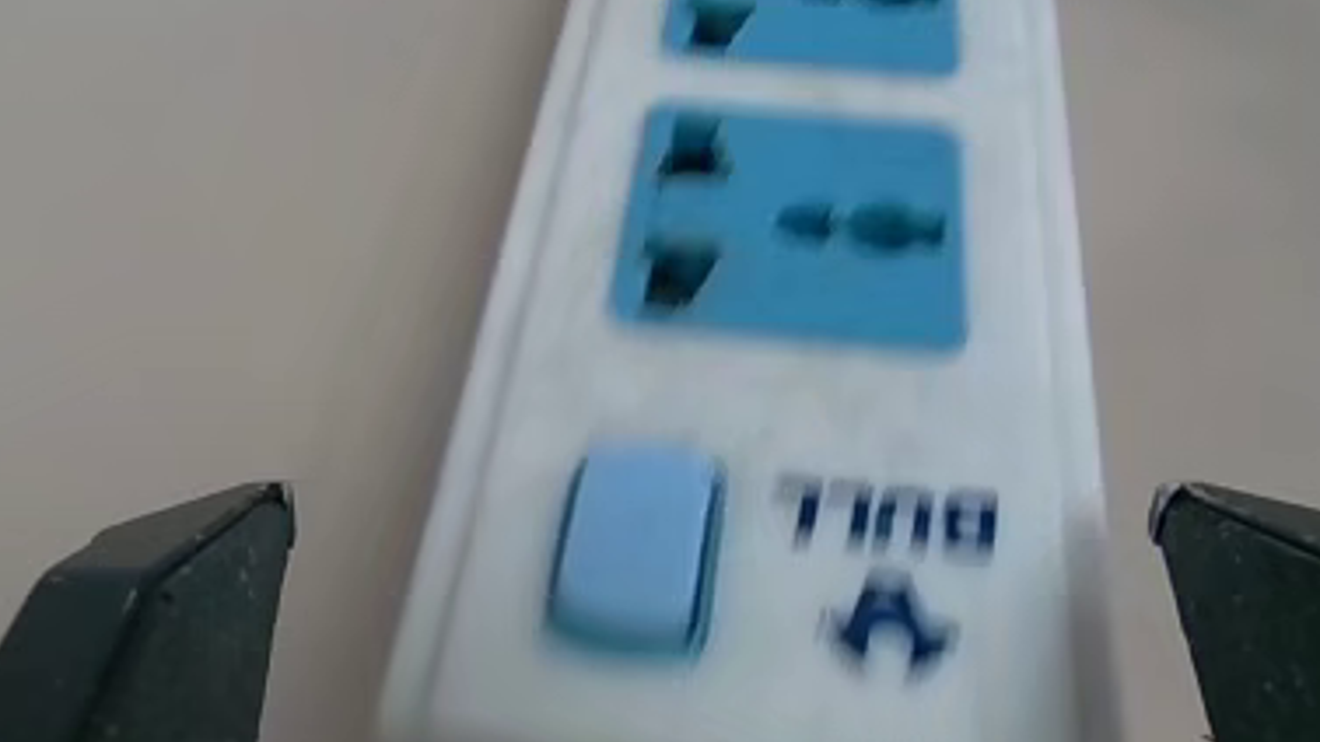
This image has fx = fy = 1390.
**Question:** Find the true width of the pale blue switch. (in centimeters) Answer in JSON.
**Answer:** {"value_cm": 1.2}

